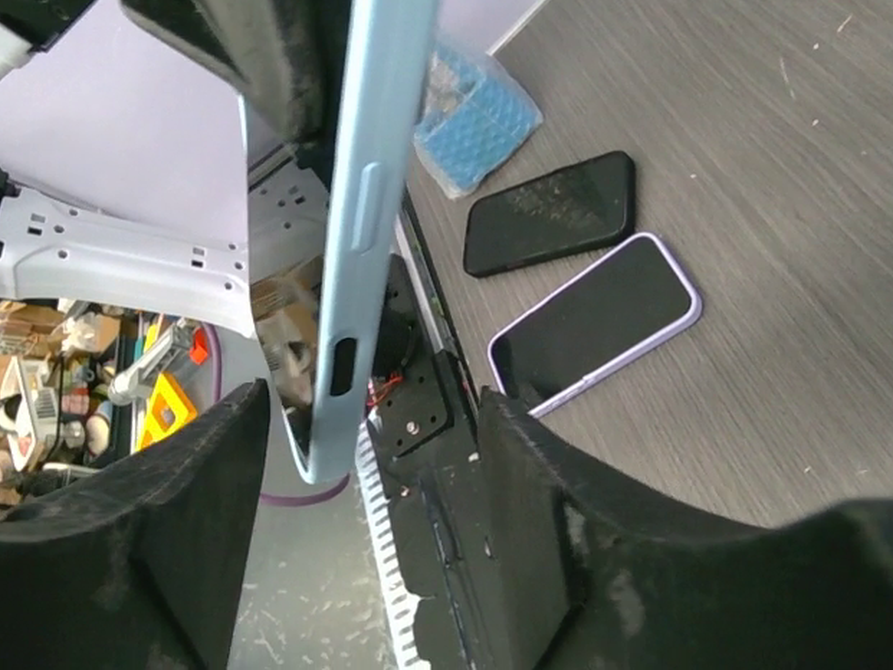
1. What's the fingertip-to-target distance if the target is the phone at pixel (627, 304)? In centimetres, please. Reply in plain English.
From the end effector fingertips to the phone at pixel (627, 304) it is 31.9 centimetres.
